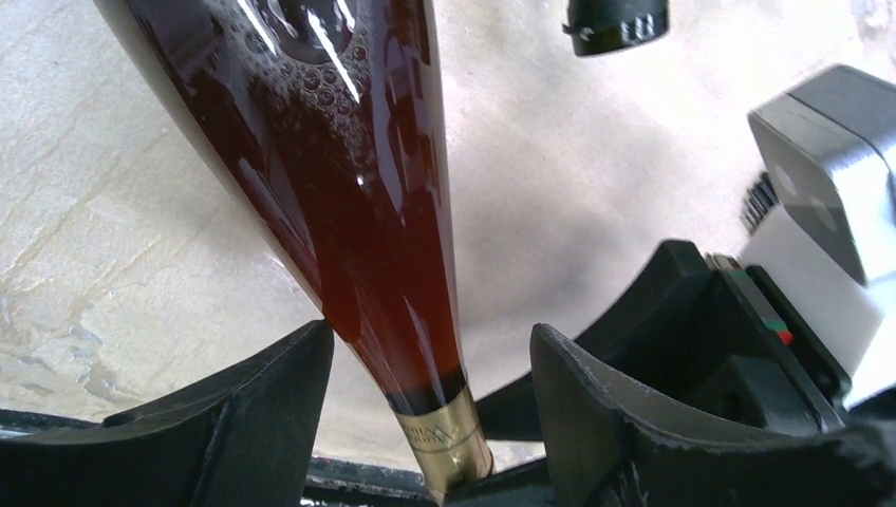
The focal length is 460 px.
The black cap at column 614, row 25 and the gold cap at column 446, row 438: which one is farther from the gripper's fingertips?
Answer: black cap
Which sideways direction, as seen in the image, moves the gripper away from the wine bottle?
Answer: right
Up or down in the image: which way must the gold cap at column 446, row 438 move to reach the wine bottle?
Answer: up
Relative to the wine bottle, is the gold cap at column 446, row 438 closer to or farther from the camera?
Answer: farther
